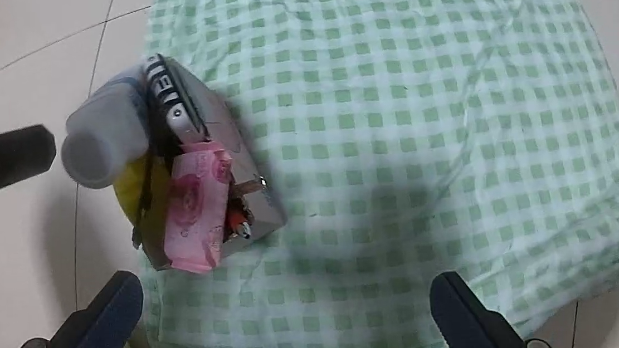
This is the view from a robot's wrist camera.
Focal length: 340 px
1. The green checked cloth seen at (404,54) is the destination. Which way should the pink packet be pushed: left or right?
right
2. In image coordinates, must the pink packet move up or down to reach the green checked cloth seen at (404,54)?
up
